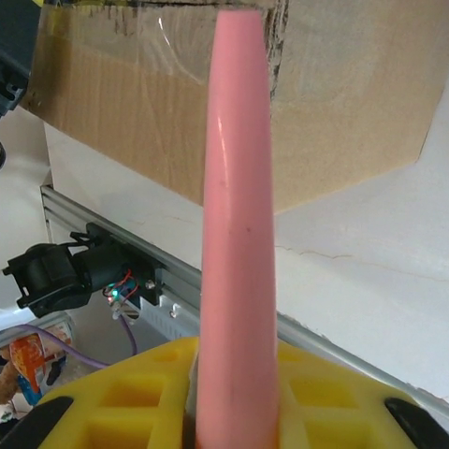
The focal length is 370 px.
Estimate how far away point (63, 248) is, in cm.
49.1
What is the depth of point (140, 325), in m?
0.583
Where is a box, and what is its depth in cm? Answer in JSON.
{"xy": [108, 88], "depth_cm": 16.6}
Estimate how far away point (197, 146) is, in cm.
13.0
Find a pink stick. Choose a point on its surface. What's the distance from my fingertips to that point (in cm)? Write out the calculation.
Where the fingertips would meet: at (228, 355), depth ≈ 9.4 cm
Pink stick: at (238, 395), depth ≈ 5.6 cm
Forward = object depth - fingertip depth = 5.6 - 9.4 = -3.8 cm
Right of the fingertips ≈ 0.1 cm
Down from the fingertips ≈ -0.7 cm
Distance = √(forward² + right² + down²) = √((-3.8)² + 0.1² + (-0.7)²) = 3.9 cm
